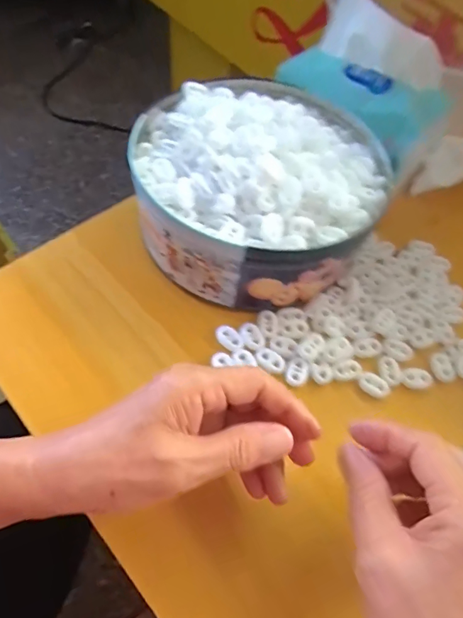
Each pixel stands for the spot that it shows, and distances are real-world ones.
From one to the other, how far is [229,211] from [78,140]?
3.352ft

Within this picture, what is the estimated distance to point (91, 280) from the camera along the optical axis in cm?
35.7

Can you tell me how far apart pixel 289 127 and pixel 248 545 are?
29.1cm

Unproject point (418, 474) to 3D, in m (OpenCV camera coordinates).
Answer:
(0.091, 0.081, 0.216)

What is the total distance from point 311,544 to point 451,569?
0.11 m

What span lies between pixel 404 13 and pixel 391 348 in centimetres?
46.0

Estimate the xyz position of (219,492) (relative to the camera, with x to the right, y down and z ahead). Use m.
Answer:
(-0.008, 0.115, 0.278)

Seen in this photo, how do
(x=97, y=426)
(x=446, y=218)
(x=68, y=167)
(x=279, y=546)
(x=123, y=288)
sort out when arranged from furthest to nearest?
(x=68, y=167) → (x=446, y=218) → (x=123, y=288) → (x=279, y=546) → (x=97, y=426)

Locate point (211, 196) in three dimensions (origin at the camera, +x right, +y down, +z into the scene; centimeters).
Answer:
(-1.4, -8.0, 31.3)

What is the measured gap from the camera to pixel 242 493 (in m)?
0.28

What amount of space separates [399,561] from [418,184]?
343mm

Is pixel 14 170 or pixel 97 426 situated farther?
pixel 14 170

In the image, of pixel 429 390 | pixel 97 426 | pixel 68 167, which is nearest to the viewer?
pixel 97 426

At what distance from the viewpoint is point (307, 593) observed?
264 mm

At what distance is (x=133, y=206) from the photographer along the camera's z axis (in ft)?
1.25

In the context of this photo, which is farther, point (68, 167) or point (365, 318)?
point (68, 167)

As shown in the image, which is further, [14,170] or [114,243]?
[14,170]

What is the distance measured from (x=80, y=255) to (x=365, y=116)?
10.41 inches

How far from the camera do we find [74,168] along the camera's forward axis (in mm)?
1122

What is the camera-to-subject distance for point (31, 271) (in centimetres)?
35.6

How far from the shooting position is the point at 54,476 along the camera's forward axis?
215mm

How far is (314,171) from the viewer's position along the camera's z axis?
310 mm

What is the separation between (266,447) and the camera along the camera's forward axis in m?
0.23
